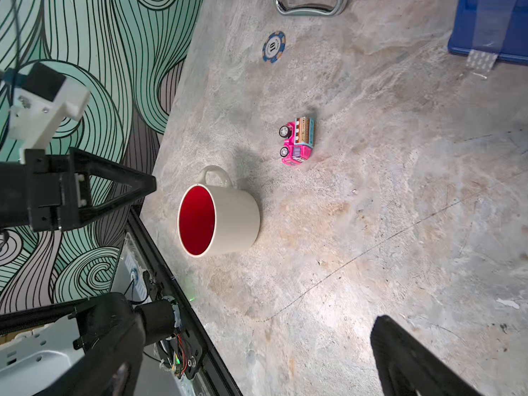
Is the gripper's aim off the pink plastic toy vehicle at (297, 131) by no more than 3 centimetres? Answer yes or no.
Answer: no
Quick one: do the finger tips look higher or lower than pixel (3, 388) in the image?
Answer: higher
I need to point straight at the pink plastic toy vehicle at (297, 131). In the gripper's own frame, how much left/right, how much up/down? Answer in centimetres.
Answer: right by 4.9, then up by 2.4
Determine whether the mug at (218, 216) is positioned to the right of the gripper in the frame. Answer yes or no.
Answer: no
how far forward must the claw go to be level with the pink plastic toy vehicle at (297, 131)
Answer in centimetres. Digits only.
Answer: 21.7
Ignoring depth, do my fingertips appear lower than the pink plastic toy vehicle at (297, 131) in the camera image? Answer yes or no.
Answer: yes
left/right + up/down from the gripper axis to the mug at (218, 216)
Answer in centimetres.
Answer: left by 4.2, then down by 5.9
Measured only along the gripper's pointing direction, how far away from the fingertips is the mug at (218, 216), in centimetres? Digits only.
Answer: 17.7
